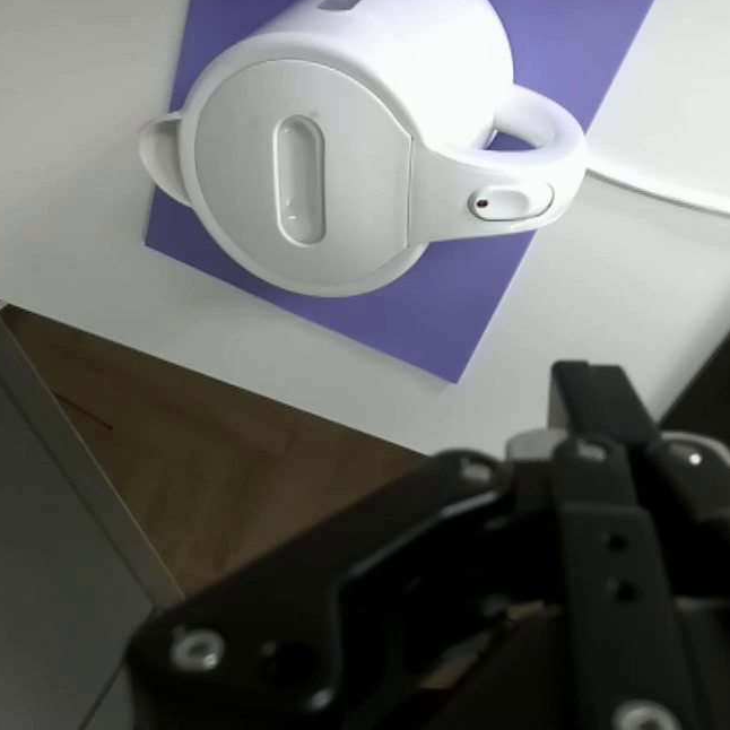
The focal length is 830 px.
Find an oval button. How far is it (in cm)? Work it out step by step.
Location: (510, 201)
Edges: (469, 205), (550, 200)
Span in pixels = √((550 - 469)² + (205 - 200)²) = 81 px
Actual span ≈ 3.6 cm
Depth = focal length · actual span / span in pixels = 830 · 3.6 / 81 = 36.9 cm
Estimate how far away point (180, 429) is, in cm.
183.8
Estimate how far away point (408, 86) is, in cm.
34.3
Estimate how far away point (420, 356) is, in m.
0.622
